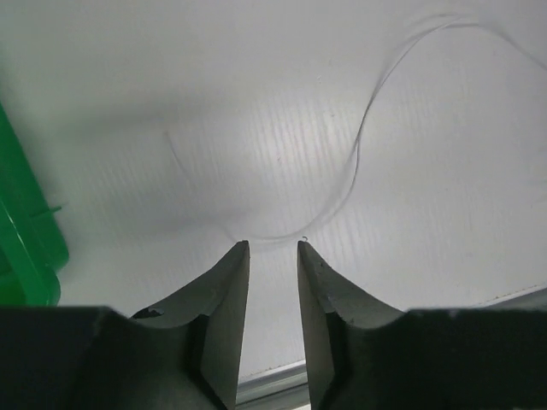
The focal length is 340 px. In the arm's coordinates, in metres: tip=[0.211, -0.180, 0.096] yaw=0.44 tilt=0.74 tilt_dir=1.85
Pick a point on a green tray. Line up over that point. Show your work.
Green tray: pixel (32, 247)
Spot straight below the gripper: (255, 216)
Gap right in the image ≈ -0.112 m
Gap up in the image ≈ -0.001 m
Image right, in the arm's axes = (cos(yaw), sin(yaw)) = (cos(0.44), sin(0.44)) = (0.905, 0.426)
Image up, in the arm's axes = (-sin(yaw), cos(yaw)) = (-0.426, 0.905)
Move = gap right × image right + gap up × image up = -0.112 × (0.905, 0.426) + (-0.001) × (-0.426, 0.905) = (-0.101, -0.049) m
Target = tip + move = (0.211, -0.180) + (-0.101, -0.049) = (0.110, -0.229) m
Length of the move = √((-0.101)² + (-0.049)²) = 0.112 m
Lined up before moving (within 0.02 m)? 0.112 ≥ 0.02, so no
